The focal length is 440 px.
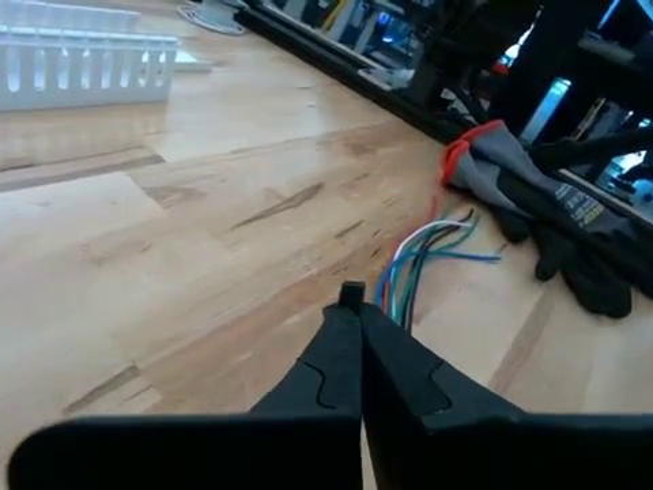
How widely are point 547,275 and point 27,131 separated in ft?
1.160

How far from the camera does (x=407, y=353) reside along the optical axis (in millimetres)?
78

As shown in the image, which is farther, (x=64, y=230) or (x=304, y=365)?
(x=64, y=230)

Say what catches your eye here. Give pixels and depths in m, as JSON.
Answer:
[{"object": "black glove", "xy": [588, 245], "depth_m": 0.360}]

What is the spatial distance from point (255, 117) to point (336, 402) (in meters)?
0.353

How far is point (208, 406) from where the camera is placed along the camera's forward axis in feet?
0.525

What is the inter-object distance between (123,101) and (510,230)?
0.316 m

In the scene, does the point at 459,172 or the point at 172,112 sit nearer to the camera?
the point at 172,112

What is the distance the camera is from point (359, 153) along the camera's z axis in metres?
0.398

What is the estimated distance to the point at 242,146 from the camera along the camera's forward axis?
0.329 meters

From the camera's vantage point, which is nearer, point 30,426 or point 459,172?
point 30,426

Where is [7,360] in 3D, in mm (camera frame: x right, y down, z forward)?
(-109, 39, 147)

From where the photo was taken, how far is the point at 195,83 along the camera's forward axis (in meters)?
0.394

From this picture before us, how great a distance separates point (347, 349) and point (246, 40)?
57.3cm

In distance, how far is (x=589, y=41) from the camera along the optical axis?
0.689 m

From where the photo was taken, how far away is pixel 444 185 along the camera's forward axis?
1.330 ft

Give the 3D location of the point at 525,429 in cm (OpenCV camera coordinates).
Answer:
(1.6, 1.5, 3.6)

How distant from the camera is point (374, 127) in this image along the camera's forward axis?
466 millimetres
